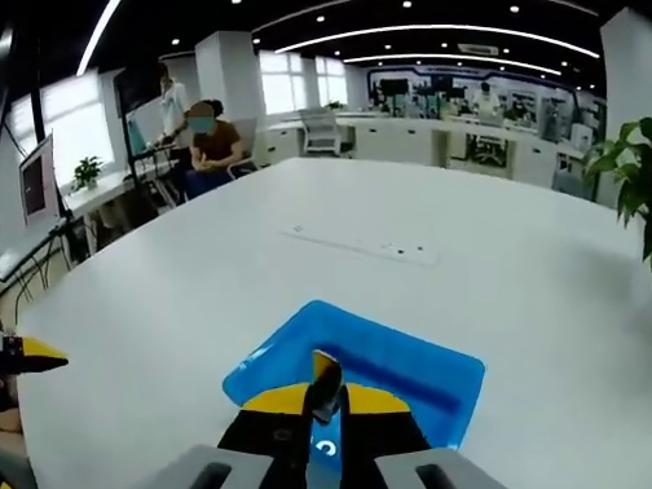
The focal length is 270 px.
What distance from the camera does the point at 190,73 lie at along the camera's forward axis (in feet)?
11.219

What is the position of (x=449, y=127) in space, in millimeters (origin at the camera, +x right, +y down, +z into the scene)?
(1152, -1098, 2205)

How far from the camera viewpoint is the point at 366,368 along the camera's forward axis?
23.5 centimetres

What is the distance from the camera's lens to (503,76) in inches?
151.97

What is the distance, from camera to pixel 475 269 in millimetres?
355

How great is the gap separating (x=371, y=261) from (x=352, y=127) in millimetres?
2618

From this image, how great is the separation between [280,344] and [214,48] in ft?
13.137

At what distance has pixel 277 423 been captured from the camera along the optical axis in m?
0.069

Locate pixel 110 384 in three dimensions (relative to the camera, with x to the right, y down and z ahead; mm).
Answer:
(-255, 164, 215)

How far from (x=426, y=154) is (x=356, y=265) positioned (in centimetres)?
224.1

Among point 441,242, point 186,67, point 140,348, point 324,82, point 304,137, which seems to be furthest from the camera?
point 324,82

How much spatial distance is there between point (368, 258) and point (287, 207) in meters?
0.275

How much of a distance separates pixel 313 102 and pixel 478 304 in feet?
19.954

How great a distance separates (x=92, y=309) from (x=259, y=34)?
4776 millimetres

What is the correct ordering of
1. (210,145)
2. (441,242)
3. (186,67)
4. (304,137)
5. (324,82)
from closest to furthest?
(441,242) < (210,145) < (304,137) < (186,67) < (324,82)

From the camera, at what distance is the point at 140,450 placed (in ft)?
0.504

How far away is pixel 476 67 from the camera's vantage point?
4107 mm

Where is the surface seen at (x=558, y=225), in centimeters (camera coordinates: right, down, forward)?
(51.0, -4.5, 44.0)

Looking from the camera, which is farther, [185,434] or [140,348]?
[140,348]

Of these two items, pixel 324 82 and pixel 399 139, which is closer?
pixel 399 139

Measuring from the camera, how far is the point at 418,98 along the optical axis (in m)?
4.451

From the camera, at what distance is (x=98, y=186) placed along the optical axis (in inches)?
73.10

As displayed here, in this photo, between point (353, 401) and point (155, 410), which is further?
point (155, 410)
